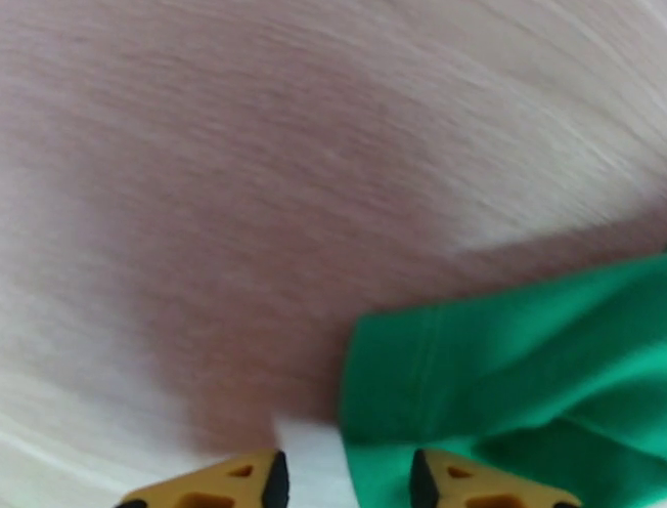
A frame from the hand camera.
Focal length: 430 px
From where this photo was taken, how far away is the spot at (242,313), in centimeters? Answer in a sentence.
The spot at (242,313) has a depth from the camera of 8.6 cm.
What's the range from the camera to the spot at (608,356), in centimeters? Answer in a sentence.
The depth of the spot at (608,356) is 9.1 cm.
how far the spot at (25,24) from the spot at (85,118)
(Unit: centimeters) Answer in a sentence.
Measured in 3D, the distance from the spot at (25,24) to the spot at (85,118) is 3.1 cm.
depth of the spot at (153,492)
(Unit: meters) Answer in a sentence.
The spot at (153,492) lies at roughly 0.065 m from the camera.
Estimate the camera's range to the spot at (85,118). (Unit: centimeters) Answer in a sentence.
Seen from the camera, the spot at (85,118) lies at a depth of 7.1 cm.
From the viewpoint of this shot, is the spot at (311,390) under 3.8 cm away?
nope
